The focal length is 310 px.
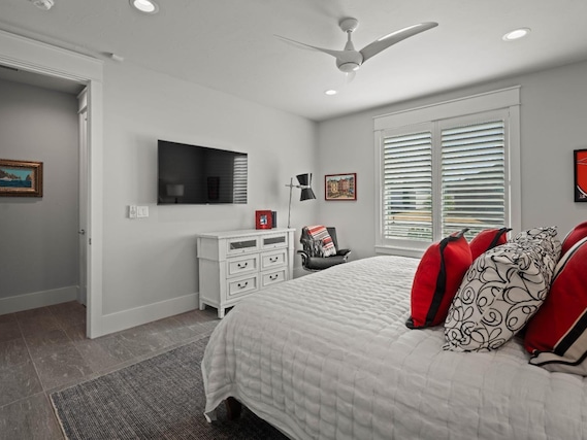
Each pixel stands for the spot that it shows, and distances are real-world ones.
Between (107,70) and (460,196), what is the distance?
4.10 m

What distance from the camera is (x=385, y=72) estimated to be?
334 centimetres

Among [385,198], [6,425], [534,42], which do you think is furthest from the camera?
[385,198]

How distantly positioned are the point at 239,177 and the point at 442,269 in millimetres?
3175

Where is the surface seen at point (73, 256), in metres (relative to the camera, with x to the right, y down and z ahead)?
(-2.90, 0.48, 4.10)

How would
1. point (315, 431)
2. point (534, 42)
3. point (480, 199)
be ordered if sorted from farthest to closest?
point (480, 199)
point (534, 42)
point (315, 431)

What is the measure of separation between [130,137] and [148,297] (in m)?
1.68

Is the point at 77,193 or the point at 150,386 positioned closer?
the point at 150,386

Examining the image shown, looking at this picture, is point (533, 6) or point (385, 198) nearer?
point (533, 6)

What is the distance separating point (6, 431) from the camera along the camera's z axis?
1.70m

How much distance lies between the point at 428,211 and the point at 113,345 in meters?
3.85

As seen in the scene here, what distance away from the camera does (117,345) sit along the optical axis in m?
2.74

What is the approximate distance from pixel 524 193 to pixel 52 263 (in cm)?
565

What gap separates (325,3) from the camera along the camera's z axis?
86.3 inches

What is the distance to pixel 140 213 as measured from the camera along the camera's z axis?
10.6ft

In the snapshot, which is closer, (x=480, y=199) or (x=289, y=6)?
(x=289, y=6)

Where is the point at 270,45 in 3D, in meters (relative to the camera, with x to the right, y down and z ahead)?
(-0.20, -1.54, 2.77)

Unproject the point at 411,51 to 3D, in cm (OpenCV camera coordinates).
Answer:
(108, -155, 288)

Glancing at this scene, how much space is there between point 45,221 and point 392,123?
4727 millimetres

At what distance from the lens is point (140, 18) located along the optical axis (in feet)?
7.74

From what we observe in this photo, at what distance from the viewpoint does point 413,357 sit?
3.72 feet

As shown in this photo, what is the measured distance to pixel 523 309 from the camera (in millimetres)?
1096

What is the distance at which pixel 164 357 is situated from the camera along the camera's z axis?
99.5 inches
